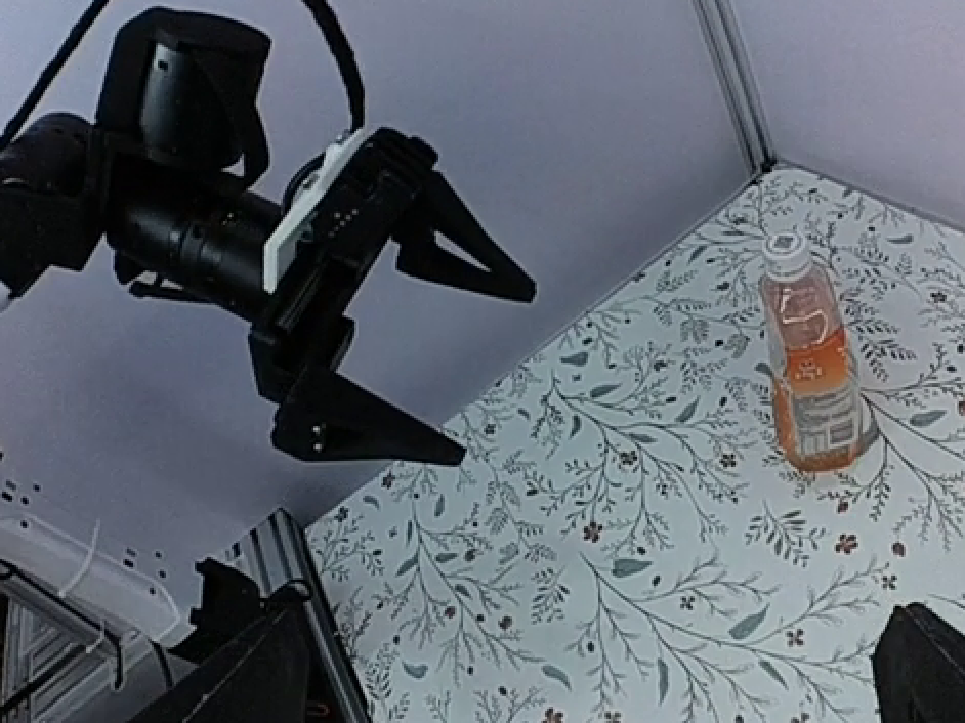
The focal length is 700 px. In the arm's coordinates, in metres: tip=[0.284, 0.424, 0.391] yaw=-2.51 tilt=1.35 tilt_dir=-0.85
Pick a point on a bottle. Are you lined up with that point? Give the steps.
Bottle: pixel (816, 392)
Spot straight below the gripper: below the image
Offset right in the image ≈ 0.057 m
Offset up in the image ≈ 0.258 m
Image right, in the arm's axes = (cos(yaw), sin(yaw)) = (cos(-2.51), sin(-2.51)) = (-0.807, -0.590)
Image up, in the arm's axes = (-sin(yaw), cos(yaw)) = (0.590, -0.807)
Move = offset right × image right + offset up × image up = 0.057 × (-0.807, -0.590) + 0.258 × (0.590, -0.807) = (0.106, -0.242) m
Goal = tip + move = (0.284, 0.424) + (0.106, -0.242) = (0.390, 0.182) m
Length of the move = √(0.106² + (-0.242)²) = 0.264 m
Lined up (within 0.02 m)? 0.264 ≥ 0.02, so no
